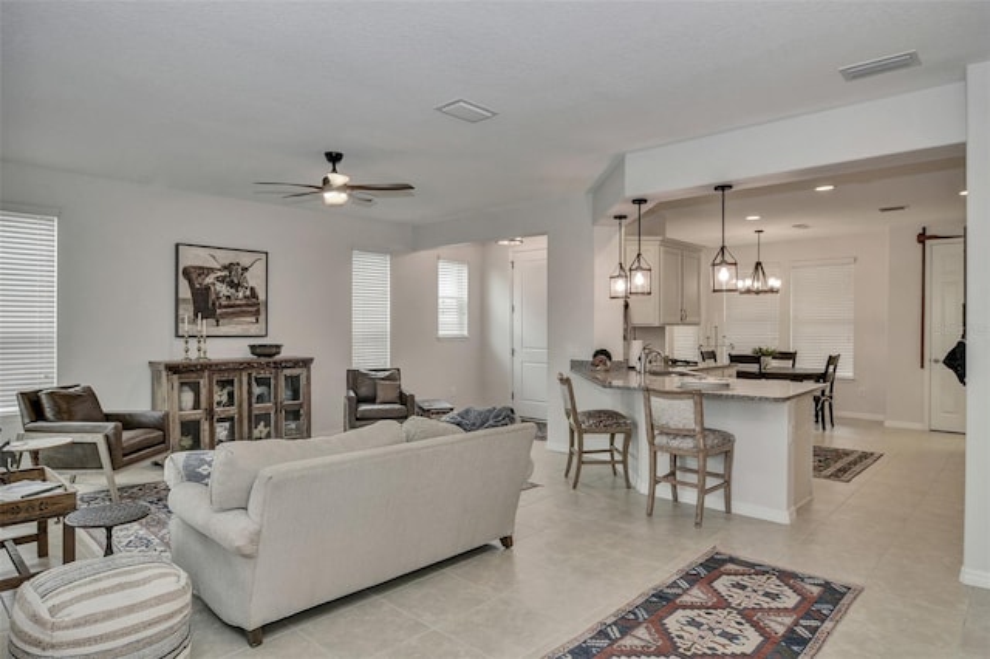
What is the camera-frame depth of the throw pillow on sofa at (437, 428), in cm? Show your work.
Edge pixels: (406, 440), (464, 430)
Actual size parallel to the image plane ≈ 32.5 cm
Size in pixels = √((464 - 406)² + (440 - 430)²) = 59 px
Focal length ≈ 590 px
Distance = focal length · actual size / size in pixels = 590 · 32.5 / 59 = 325.0 cm
